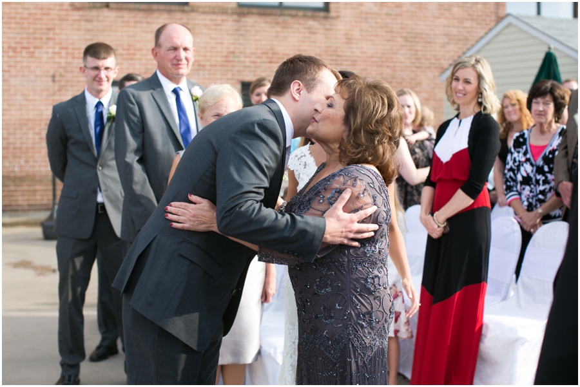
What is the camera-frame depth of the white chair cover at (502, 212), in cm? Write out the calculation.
Edges: (490, 213), (514, 213)
True size across the line of sight ≈ 22.4 cm
Size in the image = 514 - 490 = 24 px
Focal length ≈ 550 px
Distance = focal length × true size / size in the image = 550 × 22.4 / 24 = 513.3 cm
